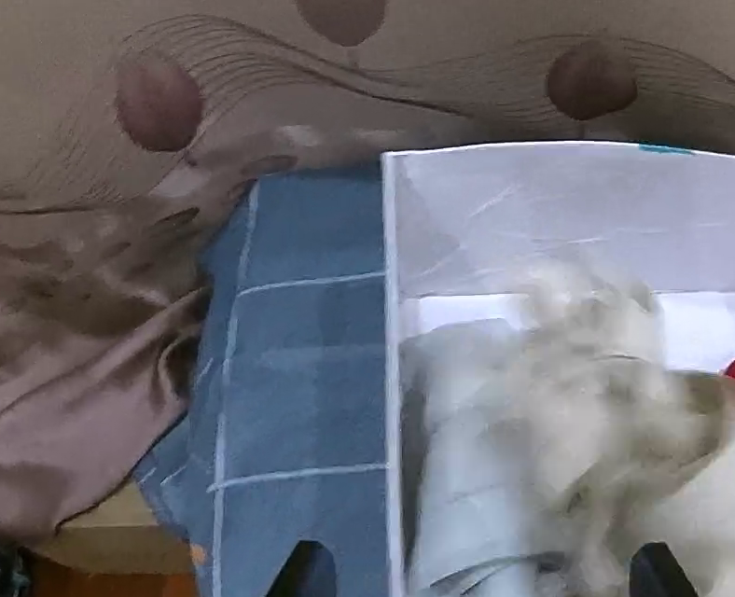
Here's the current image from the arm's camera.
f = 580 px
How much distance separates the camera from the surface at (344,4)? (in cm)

29.3 centimeters.

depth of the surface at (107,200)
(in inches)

15.9 inches.

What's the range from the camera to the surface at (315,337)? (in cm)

34.1 centimeters.

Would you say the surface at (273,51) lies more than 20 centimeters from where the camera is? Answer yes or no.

Yes.

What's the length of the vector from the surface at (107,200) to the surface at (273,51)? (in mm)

168 millimeters.

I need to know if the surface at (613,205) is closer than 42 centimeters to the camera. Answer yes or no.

Yes.

